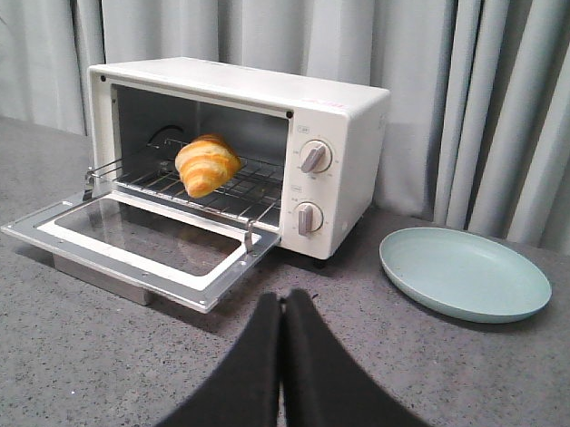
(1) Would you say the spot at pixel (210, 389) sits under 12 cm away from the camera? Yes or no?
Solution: Yes
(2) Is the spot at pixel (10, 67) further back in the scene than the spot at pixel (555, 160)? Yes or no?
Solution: Yes
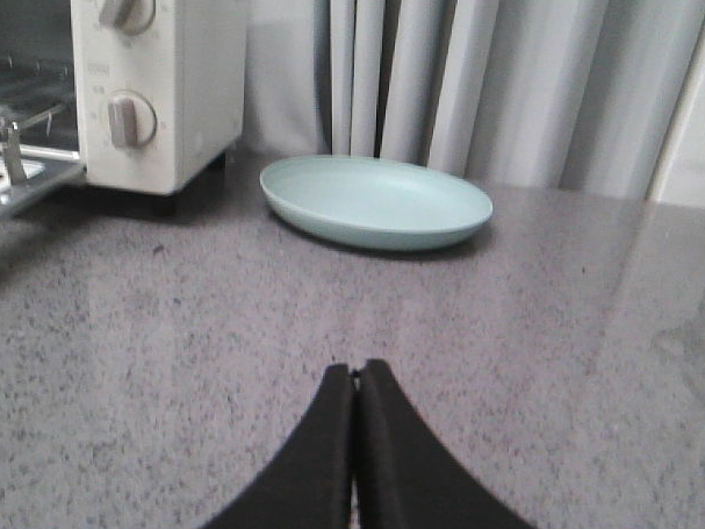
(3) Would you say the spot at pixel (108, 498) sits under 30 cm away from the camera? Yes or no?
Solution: Yes
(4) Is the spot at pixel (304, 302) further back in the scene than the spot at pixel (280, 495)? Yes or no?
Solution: Yes
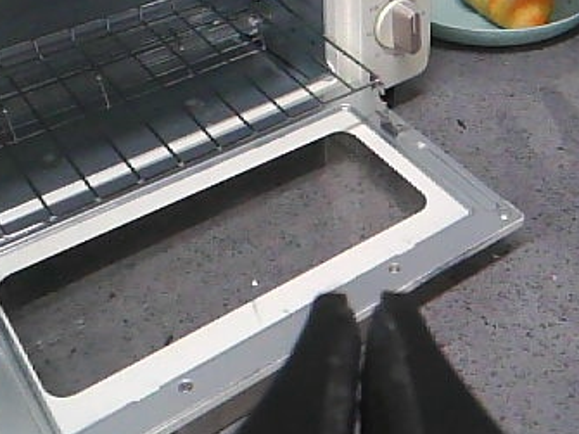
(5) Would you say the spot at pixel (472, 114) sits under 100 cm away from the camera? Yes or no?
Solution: Yes
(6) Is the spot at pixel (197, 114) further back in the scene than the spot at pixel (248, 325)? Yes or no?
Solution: Yes
